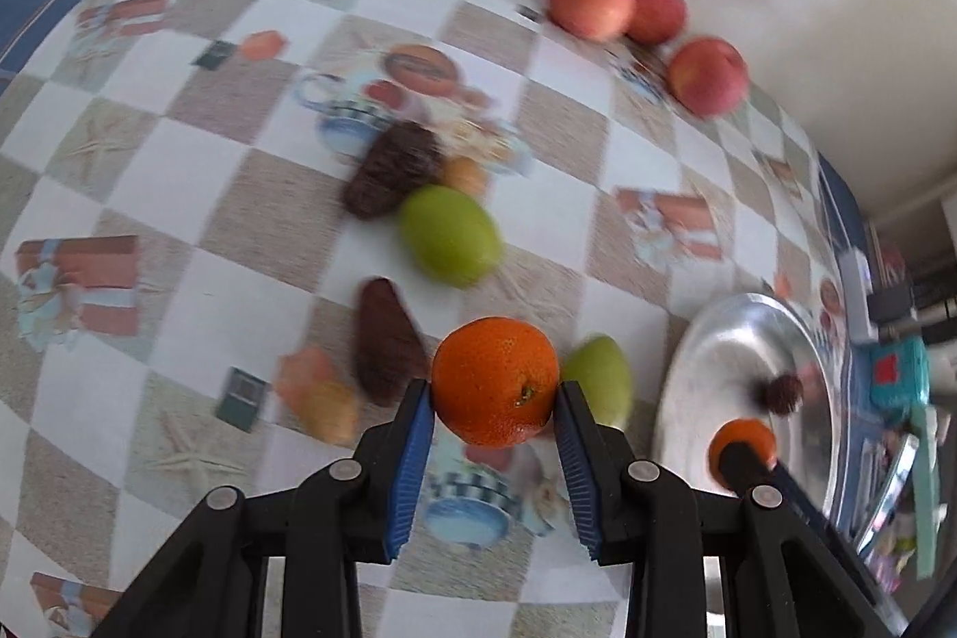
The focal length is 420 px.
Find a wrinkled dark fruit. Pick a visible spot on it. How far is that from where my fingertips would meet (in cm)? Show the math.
Where the fingertips would meet: at (488, 389), depth ≈ 13.1 cm
Wrinkled dark fruit: at (403, 161), depth ≈ 18.9 cm
Ahead = object depth - fingertip depth = 18.9 - 13.1 = 5.8 cm
Right of the fingertips ≈ -4.0 cm
Down from the fingertips ≈ -9.0 cm
Total distance = √(ahead² + right² + down²) = √(5.8² + (-4.0)² + (-9.0)²) = 11.4 cm
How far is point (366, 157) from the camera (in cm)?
18.8
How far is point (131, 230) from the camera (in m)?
0.152
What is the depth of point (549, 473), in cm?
19.6
